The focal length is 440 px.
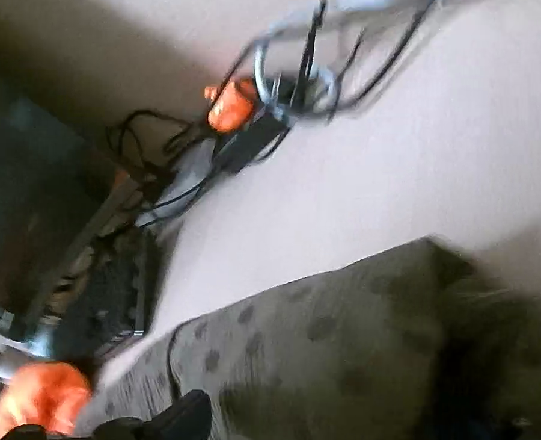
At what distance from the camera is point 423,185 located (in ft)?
0.790

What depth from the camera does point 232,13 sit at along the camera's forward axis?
0.398 metres

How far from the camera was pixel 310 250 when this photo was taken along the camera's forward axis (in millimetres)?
298

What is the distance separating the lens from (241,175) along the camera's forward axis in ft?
1.515

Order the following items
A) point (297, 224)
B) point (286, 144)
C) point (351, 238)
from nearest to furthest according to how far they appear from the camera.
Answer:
1. point (351, 238)
2. point (297, 224)
3. point (286, 144)

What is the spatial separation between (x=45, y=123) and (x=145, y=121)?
6.79 inches

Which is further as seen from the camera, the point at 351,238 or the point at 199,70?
the point at 199,70

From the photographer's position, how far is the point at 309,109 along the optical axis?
40.3 centimetres

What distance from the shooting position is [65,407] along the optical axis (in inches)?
19.97

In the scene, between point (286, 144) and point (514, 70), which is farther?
point (286, 144)

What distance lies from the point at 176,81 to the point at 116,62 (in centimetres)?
7.6

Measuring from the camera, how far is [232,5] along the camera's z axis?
1.280 feet

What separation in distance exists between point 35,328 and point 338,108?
35.30 inches

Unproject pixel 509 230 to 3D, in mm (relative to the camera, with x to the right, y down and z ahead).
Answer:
(104, 2, 180)

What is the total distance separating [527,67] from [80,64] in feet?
1.540

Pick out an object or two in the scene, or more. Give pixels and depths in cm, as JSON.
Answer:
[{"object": "orange cloth", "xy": [39, 398], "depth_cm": 50.0}]

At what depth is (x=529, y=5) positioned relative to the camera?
241 mm

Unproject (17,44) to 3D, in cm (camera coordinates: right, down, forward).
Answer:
(-31.4, -22.7, 46.8)
